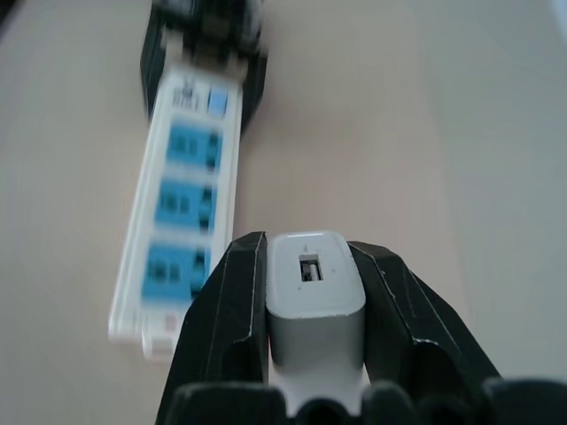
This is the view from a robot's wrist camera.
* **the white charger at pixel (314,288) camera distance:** 7.8 centimetres.
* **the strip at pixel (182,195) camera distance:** 21.0 centimetres.
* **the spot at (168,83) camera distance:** 23.9 centimetres.
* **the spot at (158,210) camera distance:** 20.0 centimetres.
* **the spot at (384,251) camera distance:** 8.4 centimetres.
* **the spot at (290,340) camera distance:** 7.4 centimetres.
